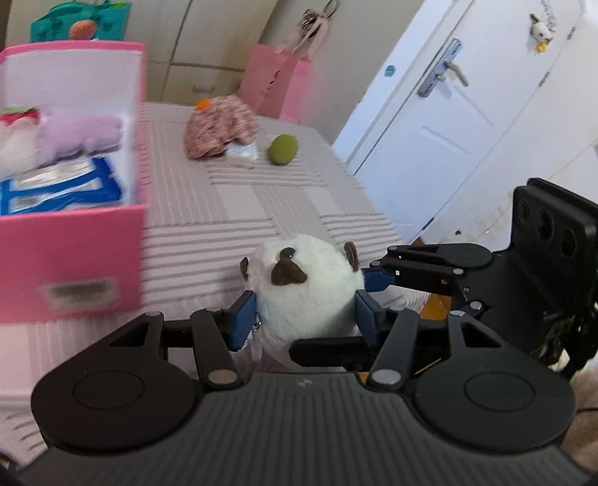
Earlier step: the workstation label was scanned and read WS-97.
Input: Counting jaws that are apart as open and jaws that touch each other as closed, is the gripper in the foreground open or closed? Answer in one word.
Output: Open
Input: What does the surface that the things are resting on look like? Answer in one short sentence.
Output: It is a pale surface with a striped pattern.
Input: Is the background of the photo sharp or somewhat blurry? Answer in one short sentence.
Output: The background is somewhat blurry.
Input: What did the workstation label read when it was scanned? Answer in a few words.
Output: It read WS-97
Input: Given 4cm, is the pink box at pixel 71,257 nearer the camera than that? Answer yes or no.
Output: No.
